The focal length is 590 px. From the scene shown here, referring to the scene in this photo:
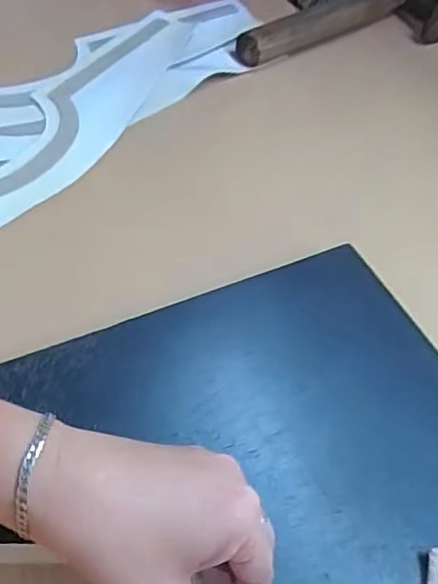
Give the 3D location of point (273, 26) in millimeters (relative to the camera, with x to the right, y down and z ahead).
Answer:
(37, -212, 571)

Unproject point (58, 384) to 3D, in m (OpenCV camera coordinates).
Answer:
(-0.096, 0.055, 0.335)

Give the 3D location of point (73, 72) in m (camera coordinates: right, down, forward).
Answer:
(-0.127, -0.178, 0.531)

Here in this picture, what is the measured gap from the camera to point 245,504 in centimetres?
23.3

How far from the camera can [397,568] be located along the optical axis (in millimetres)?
309

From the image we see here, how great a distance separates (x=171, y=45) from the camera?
1.857ft

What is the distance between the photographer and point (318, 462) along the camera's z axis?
339mm

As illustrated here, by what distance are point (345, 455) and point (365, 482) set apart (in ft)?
0.06

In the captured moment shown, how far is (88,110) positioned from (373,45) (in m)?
0.27

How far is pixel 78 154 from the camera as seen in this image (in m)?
0.48

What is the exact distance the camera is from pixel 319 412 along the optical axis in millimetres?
361

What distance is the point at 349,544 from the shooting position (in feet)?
1.02

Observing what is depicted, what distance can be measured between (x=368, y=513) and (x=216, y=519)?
0.14 metres

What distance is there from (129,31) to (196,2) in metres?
0.09

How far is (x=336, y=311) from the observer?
15.87 inches

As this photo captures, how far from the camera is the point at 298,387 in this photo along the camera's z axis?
0.37 metres
